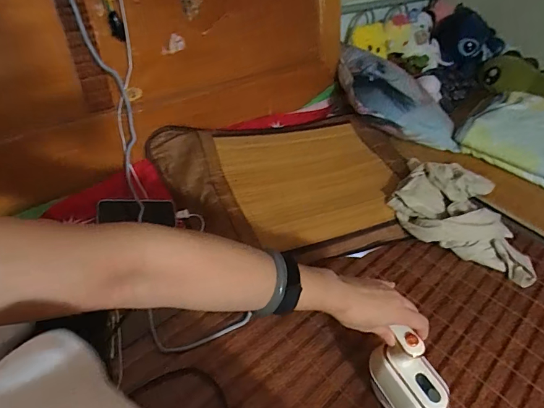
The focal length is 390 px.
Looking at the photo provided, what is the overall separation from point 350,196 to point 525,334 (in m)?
0.41

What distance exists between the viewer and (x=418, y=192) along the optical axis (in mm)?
851

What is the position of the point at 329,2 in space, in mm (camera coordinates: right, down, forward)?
(147, -519, 1013)

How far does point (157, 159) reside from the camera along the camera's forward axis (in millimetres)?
843

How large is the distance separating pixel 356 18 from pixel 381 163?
59.6cm

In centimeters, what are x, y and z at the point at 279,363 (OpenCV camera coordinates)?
(1.2, 25.6, 63.0)

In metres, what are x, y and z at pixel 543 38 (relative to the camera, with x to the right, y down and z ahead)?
(0.923, -0.564, 1.340)

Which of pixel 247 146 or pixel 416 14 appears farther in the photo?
pixel 416 14

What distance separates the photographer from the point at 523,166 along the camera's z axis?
3.365 feet

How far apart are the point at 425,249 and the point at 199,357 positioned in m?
0.52

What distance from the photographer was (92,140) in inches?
30.61

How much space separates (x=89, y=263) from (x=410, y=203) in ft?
2.34

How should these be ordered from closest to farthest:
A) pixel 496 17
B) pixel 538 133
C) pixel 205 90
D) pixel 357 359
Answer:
pixel 357 359
pixel 205 90
pixel 538 133
pixel 496 17

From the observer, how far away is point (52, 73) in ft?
2.29

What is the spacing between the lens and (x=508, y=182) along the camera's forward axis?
3.322 ft

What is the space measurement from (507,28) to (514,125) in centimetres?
52.0

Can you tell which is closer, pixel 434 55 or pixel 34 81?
pixel 34 81

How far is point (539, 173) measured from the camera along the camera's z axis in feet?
3.32

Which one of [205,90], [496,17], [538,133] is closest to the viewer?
[205,90]

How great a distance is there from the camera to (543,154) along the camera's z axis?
1.02m

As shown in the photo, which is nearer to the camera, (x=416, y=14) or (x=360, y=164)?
(x=360, y=164)

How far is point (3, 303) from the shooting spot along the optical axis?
22.5cm

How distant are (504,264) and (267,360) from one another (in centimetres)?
53.6
